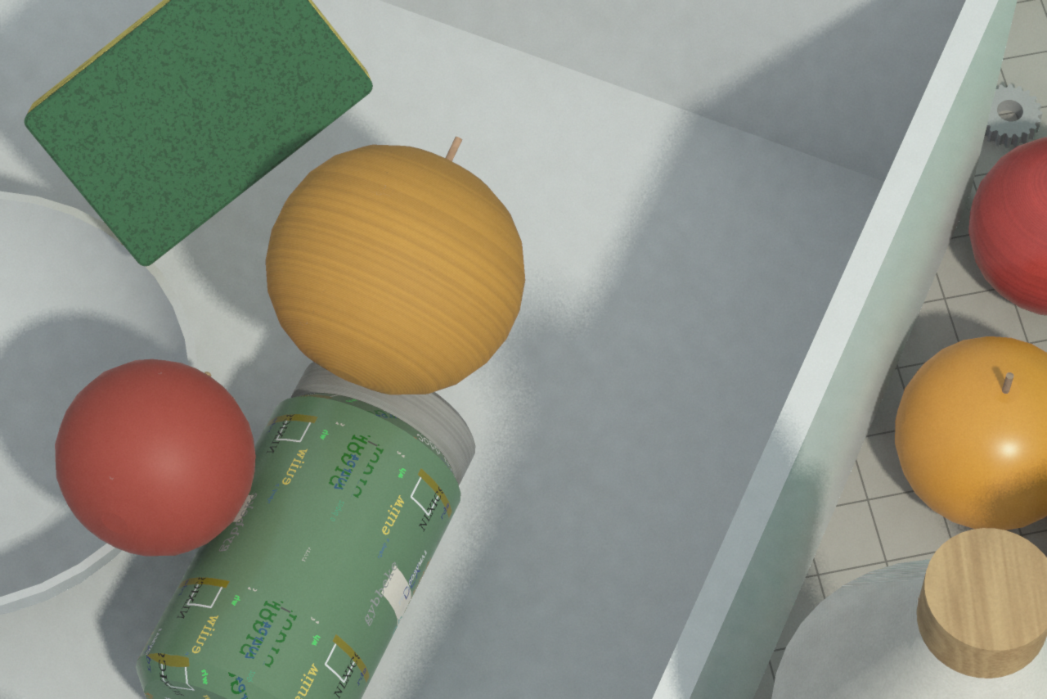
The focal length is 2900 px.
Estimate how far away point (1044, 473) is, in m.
0.95
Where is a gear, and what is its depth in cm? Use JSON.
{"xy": [1019, 107], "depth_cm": 107.8}
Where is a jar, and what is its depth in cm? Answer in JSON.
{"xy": [315, 549], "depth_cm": 91.3}
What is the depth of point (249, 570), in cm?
90.9
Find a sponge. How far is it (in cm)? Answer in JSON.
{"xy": [194, 111], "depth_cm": 95.5}
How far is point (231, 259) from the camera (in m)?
1.05
